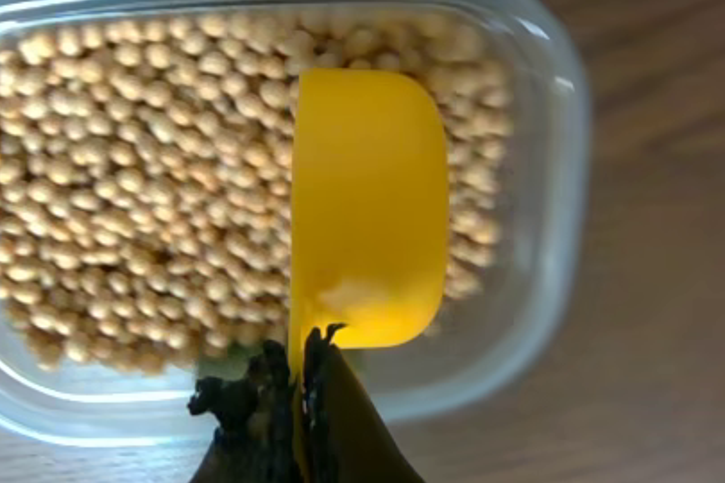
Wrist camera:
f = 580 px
### What would the bright yellow scoop measure tip to tip? I need it in mm. Just the number.
57

### the bright yellow scoop, width
I need it in mm. Just the number.
32

### Tell me the distance from the viewpoint to the bright yellow scoop. I need it in mm. Just the number.
113

